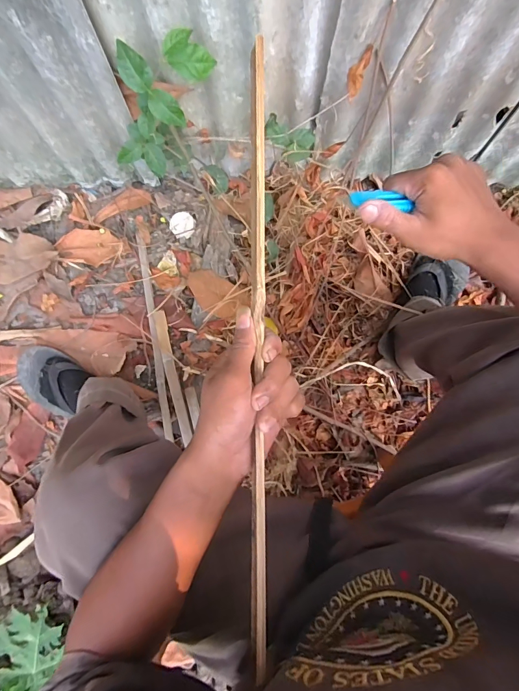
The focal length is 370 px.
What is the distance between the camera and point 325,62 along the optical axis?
0.601 meters

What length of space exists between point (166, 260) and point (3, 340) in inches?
16.01

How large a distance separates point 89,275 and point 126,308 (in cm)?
11.2

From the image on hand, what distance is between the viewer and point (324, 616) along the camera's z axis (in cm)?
39.6

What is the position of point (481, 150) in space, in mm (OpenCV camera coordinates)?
(463, -407, 758)

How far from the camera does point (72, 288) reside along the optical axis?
810mm

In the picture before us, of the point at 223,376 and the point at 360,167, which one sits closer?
the point at 223,376

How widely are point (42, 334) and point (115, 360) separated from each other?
169mm

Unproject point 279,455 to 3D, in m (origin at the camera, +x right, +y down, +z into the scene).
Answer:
(0.042, 0.227, 0.774)

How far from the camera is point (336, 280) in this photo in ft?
2.657

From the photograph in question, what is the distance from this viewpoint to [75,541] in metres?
0.349

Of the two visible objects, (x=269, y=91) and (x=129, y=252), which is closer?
(x=269, y=91)

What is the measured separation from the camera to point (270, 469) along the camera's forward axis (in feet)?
2.442

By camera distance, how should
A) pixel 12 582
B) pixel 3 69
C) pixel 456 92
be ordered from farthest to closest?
pixel 12 582 → pixel 456 92 → pixel 3 69

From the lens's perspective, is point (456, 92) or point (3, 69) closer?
point (3, 69)

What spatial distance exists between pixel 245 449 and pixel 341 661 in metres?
0.159

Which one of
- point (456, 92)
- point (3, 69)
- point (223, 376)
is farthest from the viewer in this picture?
point (456, 92)

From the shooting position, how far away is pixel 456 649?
0.264 metres

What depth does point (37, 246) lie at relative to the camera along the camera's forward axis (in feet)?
2.649

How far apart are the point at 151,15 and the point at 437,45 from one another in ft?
1.409

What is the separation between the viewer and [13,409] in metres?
0.798

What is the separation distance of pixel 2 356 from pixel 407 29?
0.970 metres

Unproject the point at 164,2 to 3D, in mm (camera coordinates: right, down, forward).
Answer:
(-133, -481, 502)
